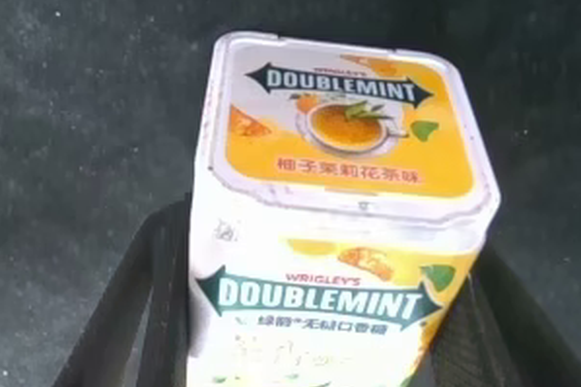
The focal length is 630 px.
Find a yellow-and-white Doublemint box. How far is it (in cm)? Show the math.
Position in the image: (333, 286)
Opposite edges: (188, 241), (473, 264)
Span in the image = √((473 - 188)² + (264 - 241)²) = 286 px
Actual span ≈ 4.5 cm
Distance from the camera = focal length × actual span / span in the image = 630 × 4.5 / 286 = 9.9 cm
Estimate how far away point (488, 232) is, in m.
0.14
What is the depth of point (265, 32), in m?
0.10
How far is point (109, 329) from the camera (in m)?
0.10
